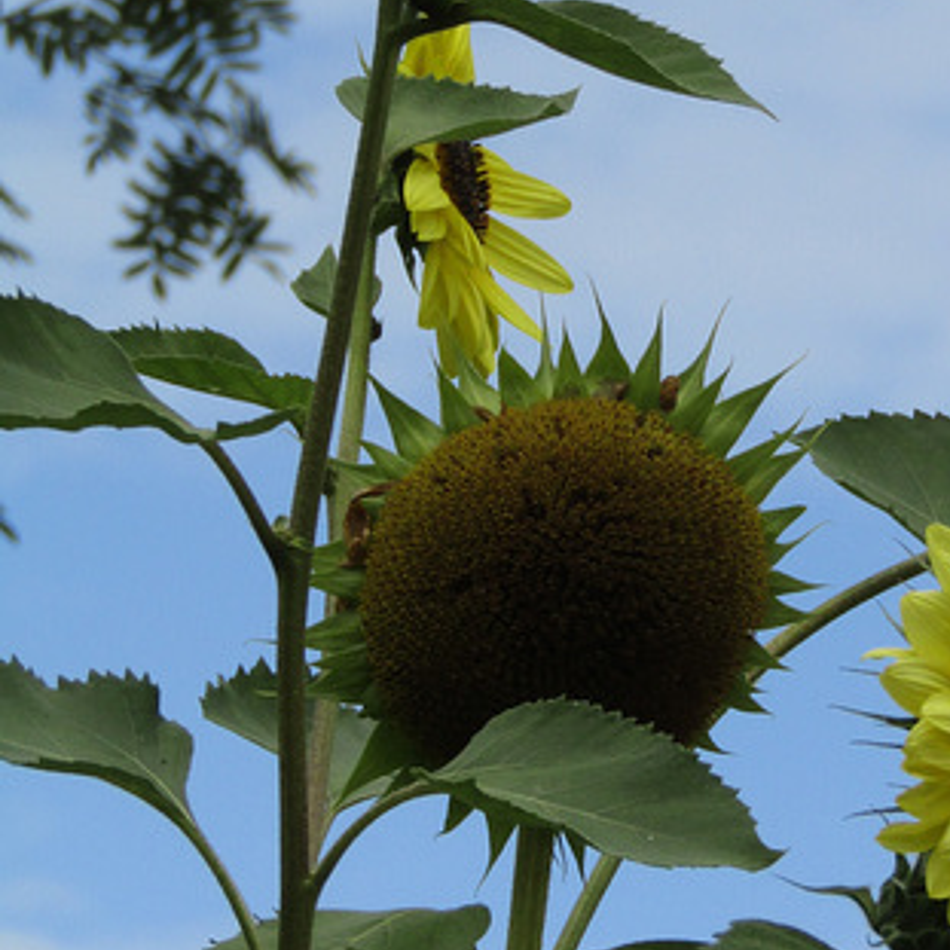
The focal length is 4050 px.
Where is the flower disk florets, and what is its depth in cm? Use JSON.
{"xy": [563, 575], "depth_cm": 99.4}
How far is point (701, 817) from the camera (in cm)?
89.7
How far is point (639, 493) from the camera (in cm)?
101.0
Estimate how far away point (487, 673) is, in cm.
100.2
